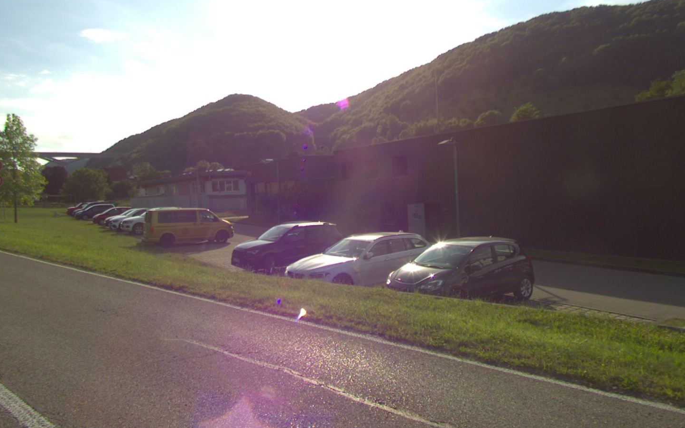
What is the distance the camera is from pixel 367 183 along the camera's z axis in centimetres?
3075

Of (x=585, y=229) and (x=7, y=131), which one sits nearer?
(x=585, y=229)

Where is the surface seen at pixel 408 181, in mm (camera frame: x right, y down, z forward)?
(3742, -1866, 27712)

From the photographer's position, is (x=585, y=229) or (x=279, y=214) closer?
(x=585, y=229)

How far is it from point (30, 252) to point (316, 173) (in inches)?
1021

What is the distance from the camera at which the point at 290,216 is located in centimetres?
3469

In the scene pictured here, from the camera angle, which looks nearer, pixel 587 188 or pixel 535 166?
pixel 587 188

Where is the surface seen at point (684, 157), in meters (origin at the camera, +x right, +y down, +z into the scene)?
(11.66, -1.94, 17.51)

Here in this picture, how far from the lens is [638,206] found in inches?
738

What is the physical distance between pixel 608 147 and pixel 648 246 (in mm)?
3823

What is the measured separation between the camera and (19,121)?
109 feet

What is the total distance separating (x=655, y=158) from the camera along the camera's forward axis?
18155 mm

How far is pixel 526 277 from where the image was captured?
12003 mm

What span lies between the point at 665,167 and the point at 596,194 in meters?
2.50

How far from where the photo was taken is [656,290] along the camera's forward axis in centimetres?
1319

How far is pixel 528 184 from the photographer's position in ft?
72.5

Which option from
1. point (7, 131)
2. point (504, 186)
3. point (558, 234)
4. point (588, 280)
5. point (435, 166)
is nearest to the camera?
point (588, 280)

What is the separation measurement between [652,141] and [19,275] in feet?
66.0

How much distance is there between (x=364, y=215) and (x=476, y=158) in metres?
8.07

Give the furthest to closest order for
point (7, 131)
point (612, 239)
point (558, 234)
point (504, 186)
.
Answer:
point (7, 131)
point (504, 186)
point (558, 234)
point (612, 239)

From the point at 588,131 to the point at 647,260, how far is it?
17.5 ft

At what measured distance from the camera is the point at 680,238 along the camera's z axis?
58.5 feet

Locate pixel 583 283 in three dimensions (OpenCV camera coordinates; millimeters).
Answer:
(6759, 1882, 14327)
